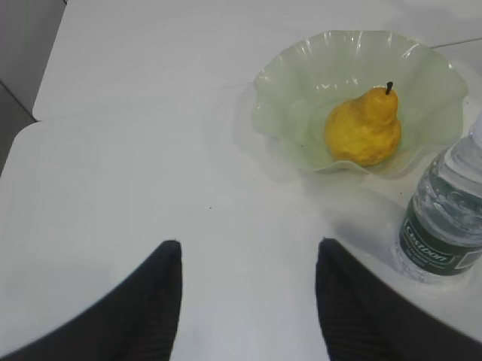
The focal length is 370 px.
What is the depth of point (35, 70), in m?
1.080
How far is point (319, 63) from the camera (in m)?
0.463
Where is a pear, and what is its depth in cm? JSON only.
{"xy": [363, 127], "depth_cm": 34.9}
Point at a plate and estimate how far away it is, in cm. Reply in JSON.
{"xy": [301, 67], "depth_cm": 45.8}
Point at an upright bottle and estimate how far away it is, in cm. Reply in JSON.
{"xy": [444, 219], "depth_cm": 23.8}
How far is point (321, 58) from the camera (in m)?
0.463
